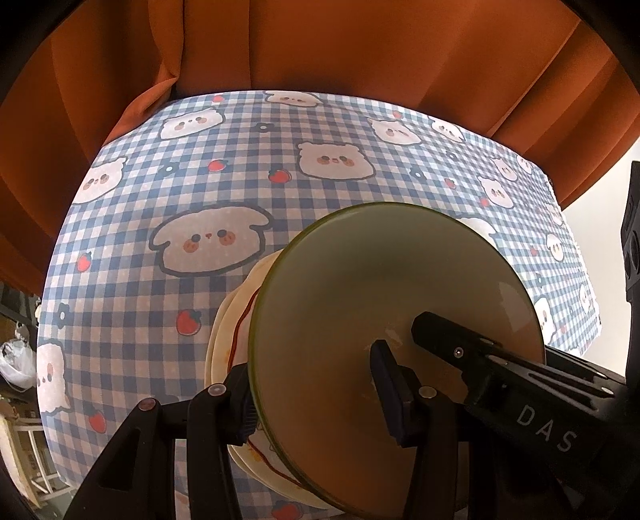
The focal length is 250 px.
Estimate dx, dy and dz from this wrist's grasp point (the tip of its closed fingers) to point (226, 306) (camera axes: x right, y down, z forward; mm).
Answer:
(-63, -17, 22)

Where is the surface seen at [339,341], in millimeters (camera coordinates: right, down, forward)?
(8, 28, 110)

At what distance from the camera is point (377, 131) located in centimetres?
34.6

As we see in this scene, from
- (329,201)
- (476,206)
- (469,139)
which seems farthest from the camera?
(469,139)

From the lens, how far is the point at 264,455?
11.1cm

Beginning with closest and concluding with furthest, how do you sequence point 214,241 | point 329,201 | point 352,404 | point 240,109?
point 352,404
point 214,241
point 329,201
point 240,109

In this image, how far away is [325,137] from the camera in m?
0.307

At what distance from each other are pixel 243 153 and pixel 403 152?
0.786 feet

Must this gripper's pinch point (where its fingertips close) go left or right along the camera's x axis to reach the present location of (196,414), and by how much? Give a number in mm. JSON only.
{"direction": "left", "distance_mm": 38}

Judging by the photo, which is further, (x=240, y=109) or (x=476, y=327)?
(x=240, y=109)

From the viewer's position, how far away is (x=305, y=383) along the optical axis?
93 mm

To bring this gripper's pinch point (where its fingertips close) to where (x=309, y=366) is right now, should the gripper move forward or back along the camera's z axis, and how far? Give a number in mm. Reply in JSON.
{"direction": "back", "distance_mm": 33}

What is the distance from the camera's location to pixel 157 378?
155 millimetres

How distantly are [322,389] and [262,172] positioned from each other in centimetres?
24.2

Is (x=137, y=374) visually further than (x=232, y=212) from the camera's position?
No

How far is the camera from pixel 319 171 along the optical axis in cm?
27.5

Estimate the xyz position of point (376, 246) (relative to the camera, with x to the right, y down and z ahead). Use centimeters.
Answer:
(2.4, -1.5, 10.9)

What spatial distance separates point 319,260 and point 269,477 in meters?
0.133

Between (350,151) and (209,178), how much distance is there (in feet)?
0.621

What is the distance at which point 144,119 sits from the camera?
0.840 feet

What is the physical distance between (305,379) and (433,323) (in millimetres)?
68

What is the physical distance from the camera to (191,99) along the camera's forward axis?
29.6cm

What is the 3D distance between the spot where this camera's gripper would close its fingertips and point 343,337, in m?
0.022

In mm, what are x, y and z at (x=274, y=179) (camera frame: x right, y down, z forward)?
(-54, -111, 255)

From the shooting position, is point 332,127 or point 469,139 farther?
point 469,139

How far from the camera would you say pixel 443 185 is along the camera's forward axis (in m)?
0.323

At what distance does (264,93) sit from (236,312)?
397 mm
